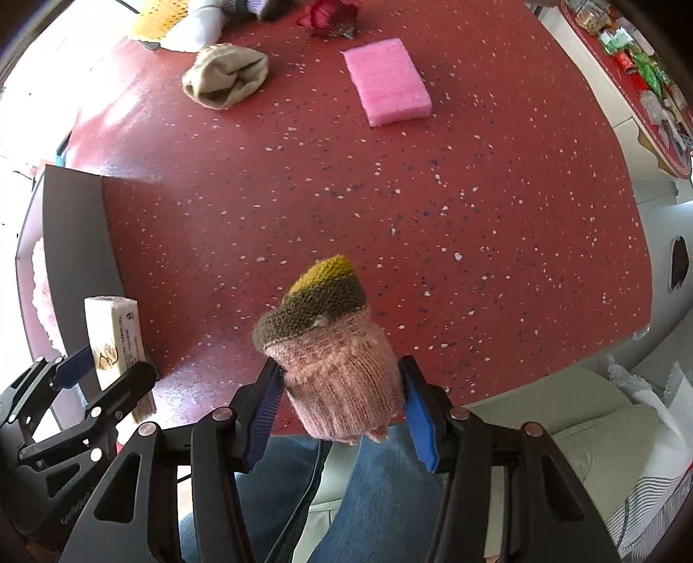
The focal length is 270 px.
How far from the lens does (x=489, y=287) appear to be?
0.141 metres

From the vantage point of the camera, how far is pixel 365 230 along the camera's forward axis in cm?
14.8

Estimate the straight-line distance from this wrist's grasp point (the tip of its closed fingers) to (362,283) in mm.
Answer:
51

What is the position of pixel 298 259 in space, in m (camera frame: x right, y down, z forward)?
(-0.025, -0.021, 0.156)

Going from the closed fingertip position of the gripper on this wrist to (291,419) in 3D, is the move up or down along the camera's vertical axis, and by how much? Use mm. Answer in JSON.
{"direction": "down", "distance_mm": 50}

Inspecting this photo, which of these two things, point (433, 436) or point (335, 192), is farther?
point (335, 192)

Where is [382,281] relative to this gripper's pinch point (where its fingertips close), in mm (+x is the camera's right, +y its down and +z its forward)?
(23, -45, 21)

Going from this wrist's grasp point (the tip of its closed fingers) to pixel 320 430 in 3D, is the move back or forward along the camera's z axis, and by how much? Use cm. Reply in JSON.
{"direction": "back", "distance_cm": 4.0}

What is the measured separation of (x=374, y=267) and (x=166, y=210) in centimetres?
16.4

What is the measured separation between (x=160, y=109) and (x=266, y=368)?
25.6cm

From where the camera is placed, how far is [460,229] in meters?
0.140

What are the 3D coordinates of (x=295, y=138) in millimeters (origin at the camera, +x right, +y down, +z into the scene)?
(-29, -100, 147)

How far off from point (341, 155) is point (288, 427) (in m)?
0.184

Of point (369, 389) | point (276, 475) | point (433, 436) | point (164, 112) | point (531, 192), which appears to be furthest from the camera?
point (276, 475)

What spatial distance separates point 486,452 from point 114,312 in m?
0.164

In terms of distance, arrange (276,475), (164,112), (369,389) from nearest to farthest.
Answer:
(369,389), (164,112), (276,475)

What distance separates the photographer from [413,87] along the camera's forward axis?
117 mm

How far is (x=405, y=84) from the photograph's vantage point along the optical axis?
0.385ft

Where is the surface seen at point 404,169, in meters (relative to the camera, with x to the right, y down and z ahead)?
(0.037, -0.074, 0.140)

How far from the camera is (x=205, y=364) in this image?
17.7cm

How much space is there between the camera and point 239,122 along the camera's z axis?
151mm

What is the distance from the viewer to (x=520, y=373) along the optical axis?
143 mm

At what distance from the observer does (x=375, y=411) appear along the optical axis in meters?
0.085

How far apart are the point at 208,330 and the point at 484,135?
0.230m

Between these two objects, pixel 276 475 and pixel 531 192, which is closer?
pixel 531 192

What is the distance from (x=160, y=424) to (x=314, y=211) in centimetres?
24.8

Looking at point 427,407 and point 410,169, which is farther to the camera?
point 410,169
